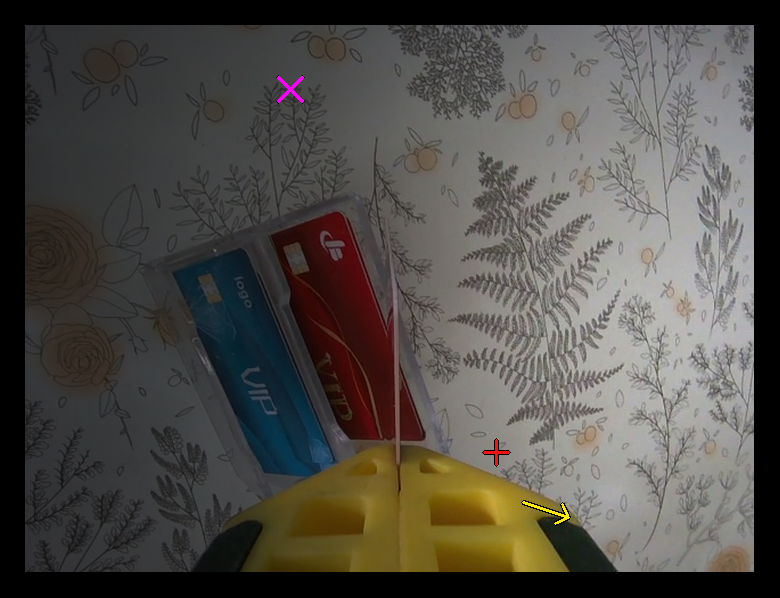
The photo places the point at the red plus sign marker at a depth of 23.9 cm.
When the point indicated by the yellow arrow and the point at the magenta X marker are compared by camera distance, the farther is the point at the magenta X marker.
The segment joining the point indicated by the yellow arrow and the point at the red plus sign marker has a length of 18.5 cm.
